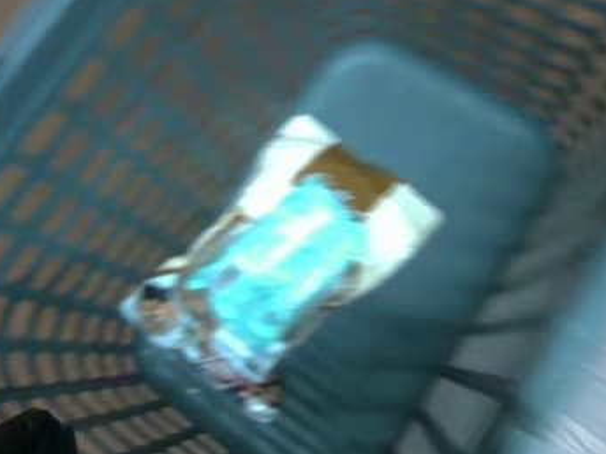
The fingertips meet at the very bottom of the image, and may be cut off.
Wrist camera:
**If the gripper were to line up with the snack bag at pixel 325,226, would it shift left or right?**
left

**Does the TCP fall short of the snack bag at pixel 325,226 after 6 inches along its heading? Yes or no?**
Yes.

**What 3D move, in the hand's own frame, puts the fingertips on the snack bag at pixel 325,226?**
0.6 inches left, 4.4 inches down, 13.1 inches forward.

